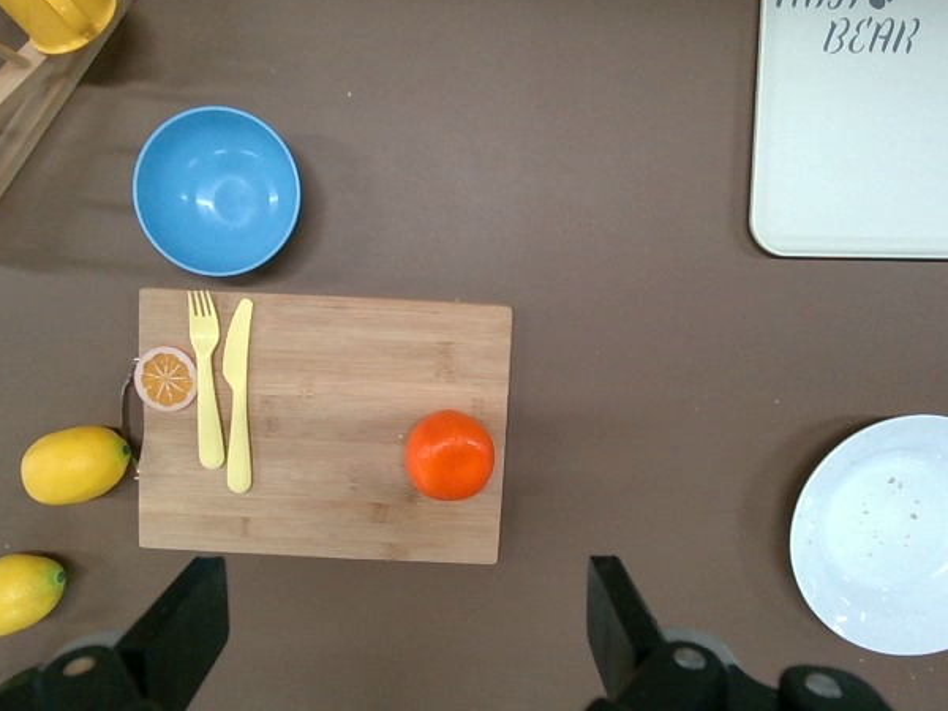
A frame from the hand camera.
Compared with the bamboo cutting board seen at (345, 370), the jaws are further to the right in the image.
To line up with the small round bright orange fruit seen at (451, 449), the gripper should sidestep right.
